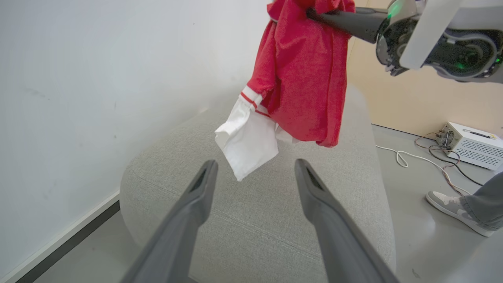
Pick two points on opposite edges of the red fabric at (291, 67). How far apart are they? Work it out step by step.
Physical size ≈ 10.5 cm
Edge pixels: (255, 63), (345, 74)
Size in pixels = √((345 − 255)² + (74 − 63)²) = 91 px
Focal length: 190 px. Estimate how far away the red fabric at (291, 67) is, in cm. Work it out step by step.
Distance from the camera = focal length × physical size ÷ size in pixels = 190 × 10.5 ÷ 91 = 21.9 cm
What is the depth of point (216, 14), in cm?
82.6
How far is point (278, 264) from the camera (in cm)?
29.8
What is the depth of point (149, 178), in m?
0.38
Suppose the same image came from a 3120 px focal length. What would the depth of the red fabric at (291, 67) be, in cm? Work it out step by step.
Distance from the camera = focal length × physical size ÷ size in pixels = 3120 × 10.5 ÷ 91 = 360.0 cm
